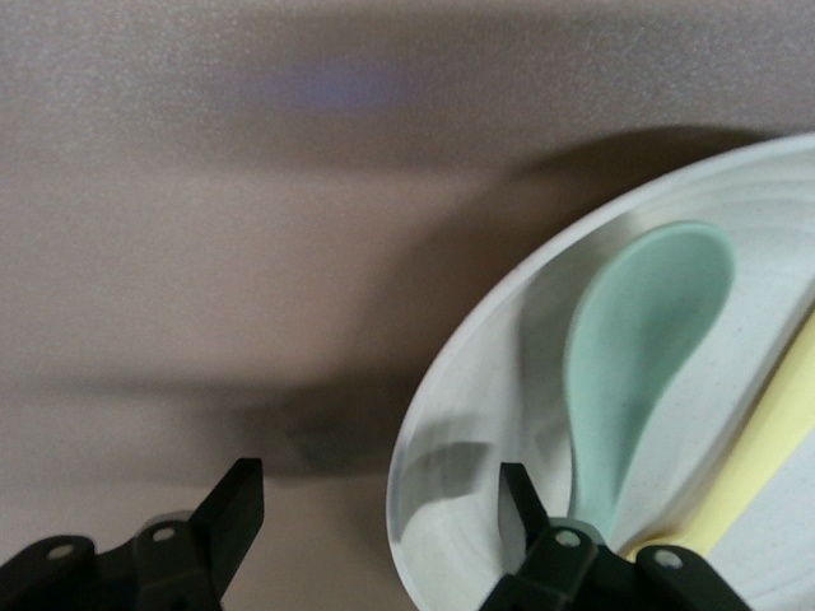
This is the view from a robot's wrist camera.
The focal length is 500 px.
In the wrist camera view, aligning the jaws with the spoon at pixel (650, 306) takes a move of 6.9 cm to the right and 6.7 cm up.
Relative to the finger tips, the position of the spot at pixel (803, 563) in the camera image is lower.
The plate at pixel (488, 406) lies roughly 5.0 cm from the fingertips.
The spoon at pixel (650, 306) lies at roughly 12.0 cm from the camera.
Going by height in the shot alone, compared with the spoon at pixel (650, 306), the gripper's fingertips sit lower.
